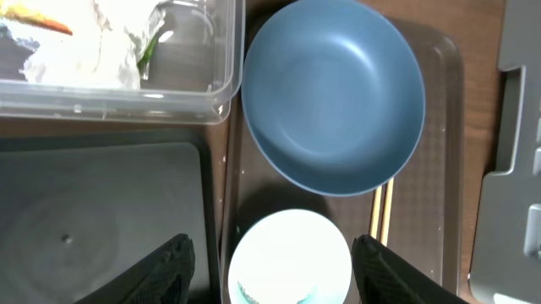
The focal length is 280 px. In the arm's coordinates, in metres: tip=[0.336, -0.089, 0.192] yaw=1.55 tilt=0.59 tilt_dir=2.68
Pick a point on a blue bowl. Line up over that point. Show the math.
Blue bowl: pixel (333, 87)
Going straight down, the gripper lands at: (219, 197)
Gap right in the picture ≈ 0.127 m
Gap up in the picture ≈ 0.127 m
Picture right, in the arm's axes = (cos(yaw), sin(yaw)) = (cos(1.55), sin(1.55)) = (0.021, 1.000)
Picture up, in the arm's axes = (-sin(yaw), cos(yaw)) = (-1.000, 0.021)
Move = gap right × picture right + gap up × picture up = 0.127 × (0.021, 1.000) + 0.127 × (-1.000, 0.021) = (-0.124, 0.130) m
Target = tip + move = (0.336, -0.089) + (-0.124, 0.130) = (0.212, 0.041) m
Distance to move = √((-0.124)² + 0.130²) = 0.180 m
Lined up to begin with (within 0.02 m)? 0.180 ≥ 0.02, so no
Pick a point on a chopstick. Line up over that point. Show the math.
Chopstick: pixel (387, 201)
Going straight down, the gripper lands at: (219, 197)
Gap right in the picture ≈ 0.201 m
Gap up in the picture ≈ -0.008 m
Picture right, in the arm's axes = (cos(yaw), sin(yaw)) = (cos(1.55), sin(1.55)) = (0.021, 1.000)
Picture up, in the arm's axes = (-sin(yaw), cos(yaw)) = (-1.000, 0.021)
Move = gap right × picture right + gap up × picture up = 0.201 × (0.021, 1.000) + (-0.008) × (-1.000, 0.021) = (0.012, 0.201) m
Target = tip + move = (0.336, -0.089) + (0.012, 0.201) = (0.348, 0.112) m
Distance to move = √(0.012² + 0.201²) = 0.201 m
Lined up to begin with (within 0.02 m)? 0.201 ≥ 0.02, so no
